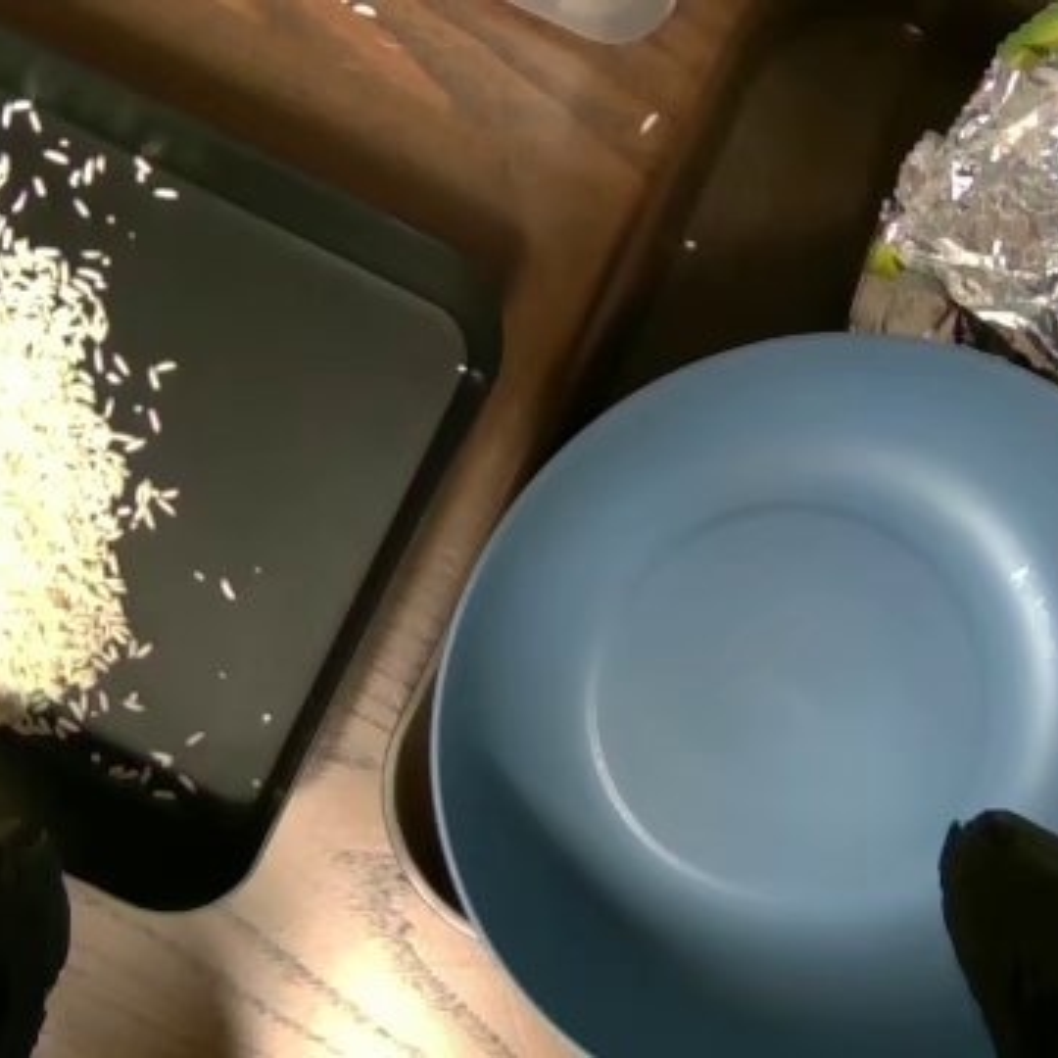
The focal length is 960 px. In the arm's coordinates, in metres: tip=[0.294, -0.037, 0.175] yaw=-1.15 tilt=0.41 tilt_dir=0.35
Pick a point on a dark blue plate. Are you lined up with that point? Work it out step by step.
Dark blue plate: pixel (847, 621)
Going straight down, the gripper lands at: (477, 642)
Error right in the image ≈ 0.108 m
Error up in the image ≈ 0.001 m
Image right, in the arm's axes = (cos(yaw), sin(yaw)) = (cos(-1.15), sin(-1.15)) = (0.408, -0.913)
Image up, in the arm's axes = (-sin(yaw), cos(yaw)) = (0.913, 0.408)
Move = error right × image right + error up × image up = 0.108 × (0.408, -0.913) + 0.001 × (0.913, 0.408) = (0.045, -0.098) m
Goal = tip + move = (0.294, -0.037) + (0.045, -0.098) = (0.339, -0.135) m
Length of the move = √(0.045² + (-0.098)²) = 0.108 m
Lined up (within 0.02 m)? 0.108 ≥ 0.02, so no
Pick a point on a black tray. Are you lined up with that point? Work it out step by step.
Black tray: pixel (318, 312)
Going straight down, the gripper lands at: (477, 642)
Error right in the image ≈ -0.045 m
Error up in the image ≈ 0.087 m
Image right, in the arm's axes = (cos(yaw), sin(yaw)) = (cos(-1.15), sin(-1.15)) = (0.408, -0.913)
Image up, in the arm's axes = (-sin(yaw), cos(yaw)) = (0.913, 0.408)
Move = error right × image right + error up × image up = -0.045 × (0.408, -0.913) + 0.087 × (0.913, 0.408) = (0.061, 0.077) m
Goal = tip + move = (0.294, -0.037) + (0.061, 0.077) = (0.355, 0.040) m
Length of the move = √(0.061² + 0.077²) = 0.098 m
Lined up (within 0.02 m)? 0.098 ≥ 0.02, so no
